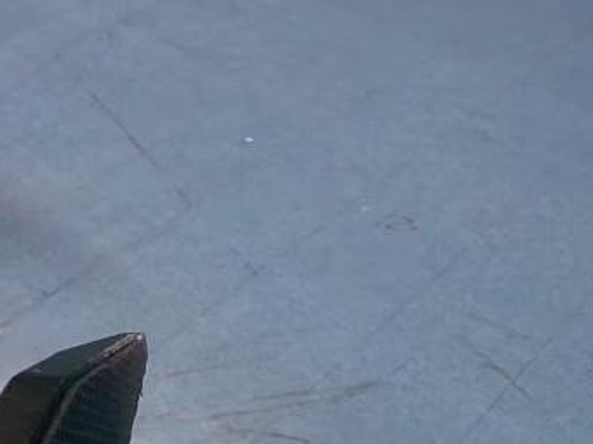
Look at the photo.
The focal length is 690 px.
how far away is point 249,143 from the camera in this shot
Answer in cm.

24.5 centimeters.

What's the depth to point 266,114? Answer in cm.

25.9 centimeters.

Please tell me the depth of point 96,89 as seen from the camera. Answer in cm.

27.0 centimeters.

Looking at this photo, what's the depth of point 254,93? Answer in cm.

26.9 centimeters.

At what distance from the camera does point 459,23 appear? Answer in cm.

31.1 centimeters.

